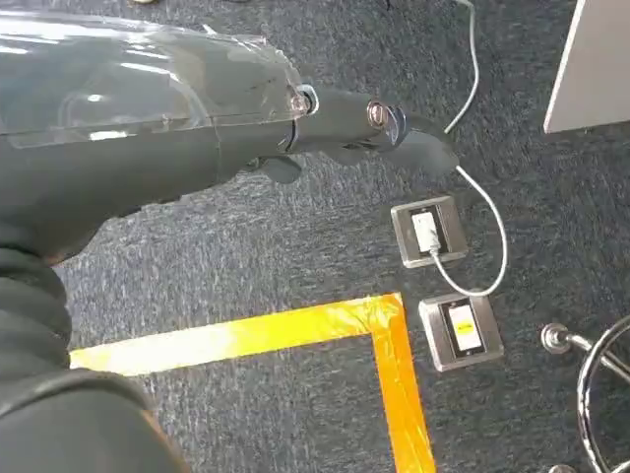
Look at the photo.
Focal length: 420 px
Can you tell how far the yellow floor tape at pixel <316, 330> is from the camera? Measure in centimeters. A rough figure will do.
Approximately 71 centimeters.
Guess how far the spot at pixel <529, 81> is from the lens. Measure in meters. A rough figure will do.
I'd say 0.78 meters.
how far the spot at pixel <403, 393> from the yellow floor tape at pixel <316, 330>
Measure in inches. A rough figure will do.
roughly 7 inches
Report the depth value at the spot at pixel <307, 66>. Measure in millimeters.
It's roughly 863 millimeters from the lens.
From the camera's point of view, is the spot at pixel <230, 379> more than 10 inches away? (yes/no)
Yes.
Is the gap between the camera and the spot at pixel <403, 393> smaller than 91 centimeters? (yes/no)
Yes.
